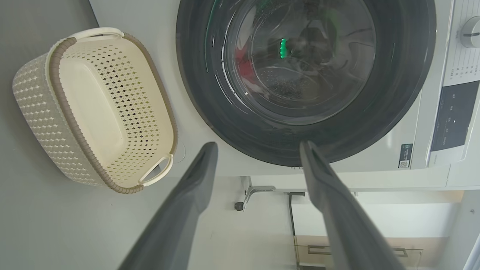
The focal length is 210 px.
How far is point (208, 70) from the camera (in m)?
0.431
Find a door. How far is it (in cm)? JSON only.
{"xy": [410, 45], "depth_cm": 35.1}
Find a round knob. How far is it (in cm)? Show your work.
Position in the image: (477, 31)
Opposite edges: (478, 15), (478, 48)
Size in pixels = 48 - 15 = 33 px
Actual size ≈ 5.4 cm
Distance from the camera = focal length * actual size / size in pixels = 210 * 5.4 / 33 = 34.4 cm
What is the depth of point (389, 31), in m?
0.365
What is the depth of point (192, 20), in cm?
38.8
